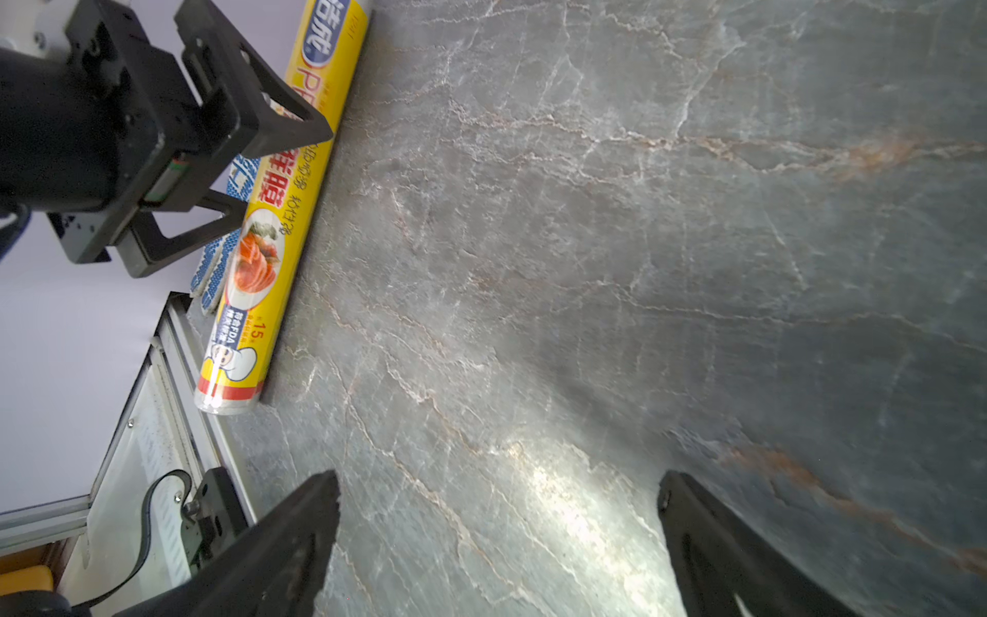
**Is the stray yellow plastic wrap roll seen at [334, 22] within a radius of 0.1 m around the gripper fingertips?**
nope

